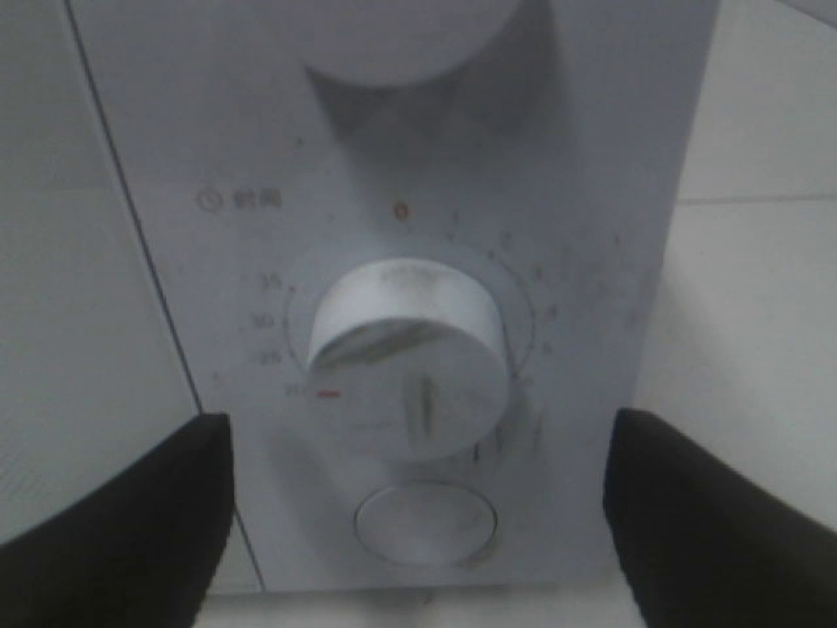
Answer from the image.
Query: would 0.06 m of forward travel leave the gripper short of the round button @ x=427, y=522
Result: Nope.
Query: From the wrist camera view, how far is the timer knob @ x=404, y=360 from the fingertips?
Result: 22 mm.
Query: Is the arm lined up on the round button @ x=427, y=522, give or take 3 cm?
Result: Nope.
